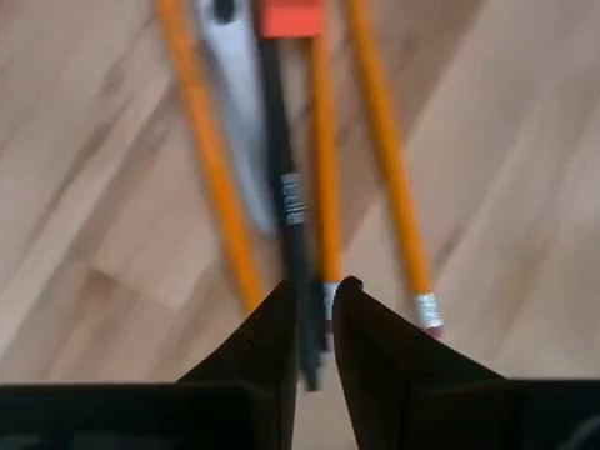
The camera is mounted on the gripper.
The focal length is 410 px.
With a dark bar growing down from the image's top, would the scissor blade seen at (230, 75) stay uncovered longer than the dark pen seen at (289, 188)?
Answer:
No.
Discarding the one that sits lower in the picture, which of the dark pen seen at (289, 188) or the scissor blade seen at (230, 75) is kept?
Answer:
The scissor blade.
